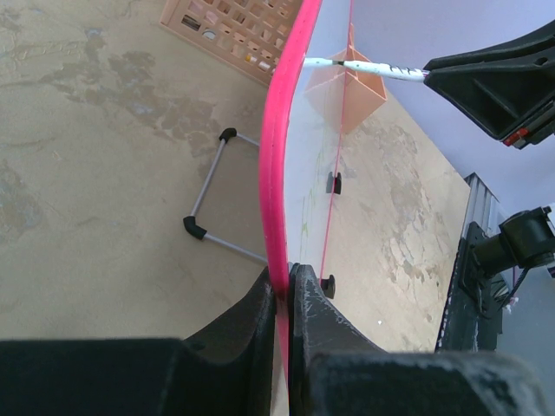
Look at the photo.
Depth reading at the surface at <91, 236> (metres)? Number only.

0.312

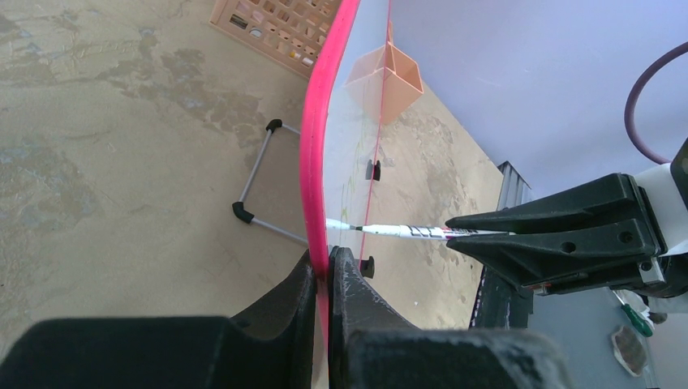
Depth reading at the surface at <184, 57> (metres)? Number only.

0.410

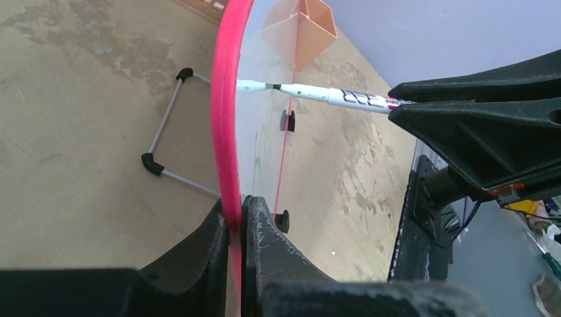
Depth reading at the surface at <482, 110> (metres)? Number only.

0.204

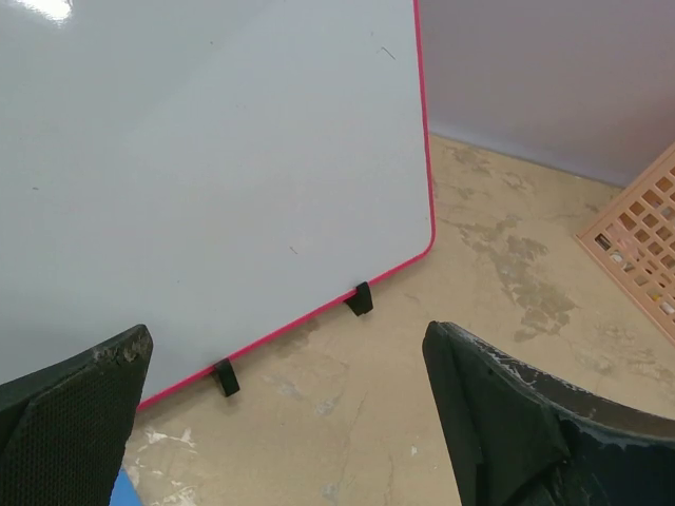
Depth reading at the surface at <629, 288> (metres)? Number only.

0.593

